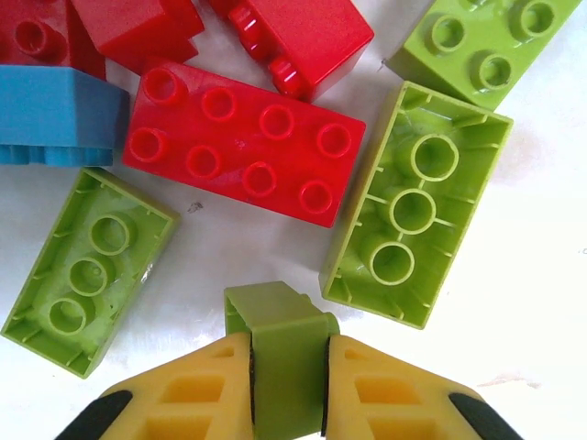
Input: Camera distance of the lime lego near (x=276, y=313)?
Output: around 88 millimeters
Input: What is the direct line distance between the lime lego near (x=276, y=313) and the surface at (x=221, y=318)?
Output: around 48 millimeters
Input: I want to know how far the surface at (x=563, y=403) is from the camera.
Output: around 134 millimeters
Input: Estimate depth: the surface at (x=69, y=352).
Output: around 125 millimeters
